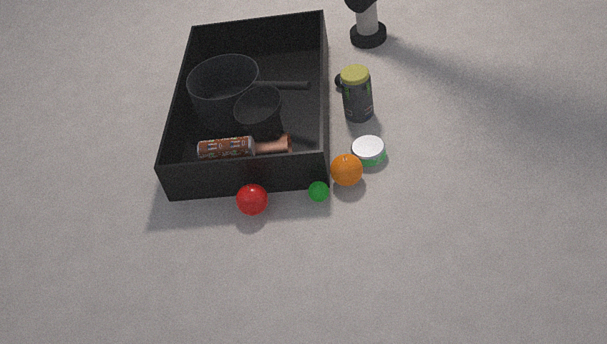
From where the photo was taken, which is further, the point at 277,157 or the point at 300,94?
the point at 300,94

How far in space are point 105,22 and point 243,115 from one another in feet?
3.06

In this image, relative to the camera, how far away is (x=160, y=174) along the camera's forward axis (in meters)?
1.45

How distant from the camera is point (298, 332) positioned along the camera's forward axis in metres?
1.21

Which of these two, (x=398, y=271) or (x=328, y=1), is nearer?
(x=398, y=271)

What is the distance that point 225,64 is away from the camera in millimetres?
1737

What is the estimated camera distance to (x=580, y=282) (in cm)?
119.0

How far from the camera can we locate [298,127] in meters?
1.63

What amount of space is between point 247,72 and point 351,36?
0.34 meters

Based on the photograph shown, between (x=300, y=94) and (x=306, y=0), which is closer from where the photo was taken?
(x=300, y=94)

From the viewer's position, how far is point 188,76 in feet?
5.48

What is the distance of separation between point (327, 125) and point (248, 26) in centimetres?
47.3

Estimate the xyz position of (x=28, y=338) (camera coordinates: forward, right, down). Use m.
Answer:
(1.300, -0.584, 0.353)

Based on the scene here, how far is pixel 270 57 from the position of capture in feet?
6.15

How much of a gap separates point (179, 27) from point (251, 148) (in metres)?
0.82

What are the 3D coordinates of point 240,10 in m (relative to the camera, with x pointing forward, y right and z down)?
(2.103, -0.217, -0.554)

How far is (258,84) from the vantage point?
1.60m
